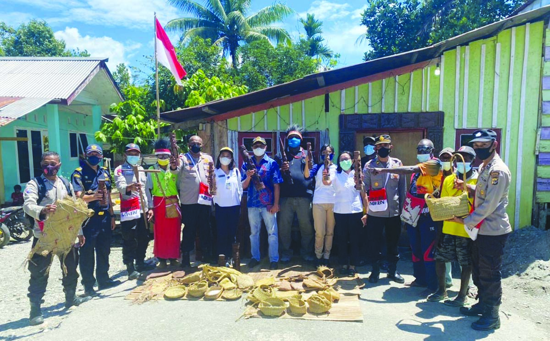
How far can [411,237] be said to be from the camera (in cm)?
471

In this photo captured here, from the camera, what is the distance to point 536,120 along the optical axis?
6453 millimetres

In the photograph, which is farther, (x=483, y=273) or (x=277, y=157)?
(x=277, y=157)

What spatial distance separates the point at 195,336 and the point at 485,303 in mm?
3051

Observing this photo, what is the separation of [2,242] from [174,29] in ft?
50.7

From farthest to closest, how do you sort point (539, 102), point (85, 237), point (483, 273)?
point (539, 102), point (85, 237), point (483, 273)

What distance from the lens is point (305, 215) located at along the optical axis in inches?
212

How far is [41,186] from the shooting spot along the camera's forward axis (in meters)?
3.97

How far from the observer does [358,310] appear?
13.2 feet

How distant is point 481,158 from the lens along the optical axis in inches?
148

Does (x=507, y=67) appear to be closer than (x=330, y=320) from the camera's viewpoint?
No

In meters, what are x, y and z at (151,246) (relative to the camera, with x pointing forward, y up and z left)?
(7.63, -1.66, 2.68)

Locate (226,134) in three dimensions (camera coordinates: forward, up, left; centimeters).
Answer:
(703, 73, 97)

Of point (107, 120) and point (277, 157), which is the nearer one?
point (277, 157)

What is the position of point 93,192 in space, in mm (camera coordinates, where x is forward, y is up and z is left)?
(4531, -278, 2341)

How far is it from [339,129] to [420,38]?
10543 millimetres

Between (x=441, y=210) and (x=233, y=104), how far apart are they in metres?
4.25

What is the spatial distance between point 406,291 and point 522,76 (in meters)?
4.71

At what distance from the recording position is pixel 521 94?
21.2 feet

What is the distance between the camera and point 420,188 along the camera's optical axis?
4520 mm

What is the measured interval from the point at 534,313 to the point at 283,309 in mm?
3041

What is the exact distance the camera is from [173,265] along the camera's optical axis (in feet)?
18.3

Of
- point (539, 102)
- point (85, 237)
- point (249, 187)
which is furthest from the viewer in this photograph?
point (539, 102)
